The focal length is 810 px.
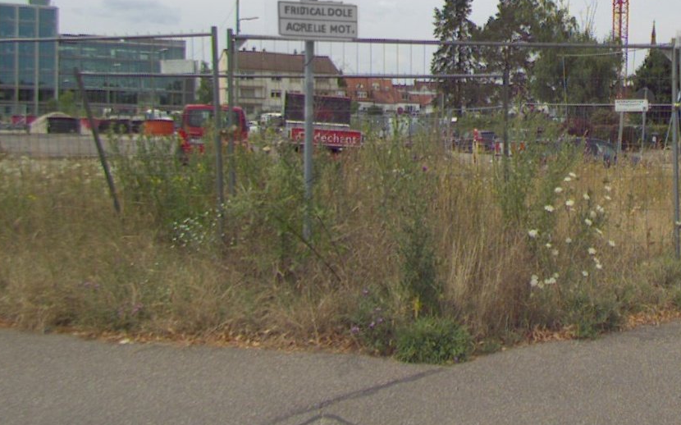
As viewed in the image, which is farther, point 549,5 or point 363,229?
point 549,5

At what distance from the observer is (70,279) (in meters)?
5.97

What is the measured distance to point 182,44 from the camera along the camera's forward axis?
6.51 meters

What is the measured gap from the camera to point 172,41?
6.44 metres

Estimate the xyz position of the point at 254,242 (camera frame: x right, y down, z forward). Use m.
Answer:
(-0.50, 0.17, 5.24)

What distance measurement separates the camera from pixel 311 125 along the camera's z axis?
2238 centimetres

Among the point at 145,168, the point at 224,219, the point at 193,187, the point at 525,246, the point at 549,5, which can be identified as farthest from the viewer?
the point at 549,5

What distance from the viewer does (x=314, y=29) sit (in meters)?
6.00

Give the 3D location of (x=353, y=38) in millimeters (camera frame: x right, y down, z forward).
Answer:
(102, -1258, 6152)

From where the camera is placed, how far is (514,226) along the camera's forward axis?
622cm

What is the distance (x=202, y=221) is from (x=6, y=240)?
1603 millimetres

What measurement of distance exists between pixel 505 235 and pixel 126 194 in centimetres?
322

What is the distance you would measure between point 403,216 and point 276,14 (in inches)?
67.2

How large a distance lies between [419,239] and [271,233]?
46.0 inches

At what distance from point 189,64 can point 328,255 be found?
1.99 meters

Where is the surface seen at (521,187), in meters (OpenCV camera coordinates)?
(1.50, -0.19, 6.64)

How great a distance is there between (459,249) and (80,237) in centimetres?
312

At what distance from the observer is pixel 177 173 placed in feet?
22.4

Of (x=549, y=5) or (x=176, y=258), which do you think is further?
(x=549, y=5)

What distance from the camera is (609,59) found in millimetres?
58639

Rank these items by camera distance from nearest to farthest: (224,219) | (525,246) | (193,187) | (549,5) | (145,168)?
(525,246)
(224,219)
(193,187)
(145,168)
(549,5)

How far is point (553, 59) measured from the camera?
205 ft
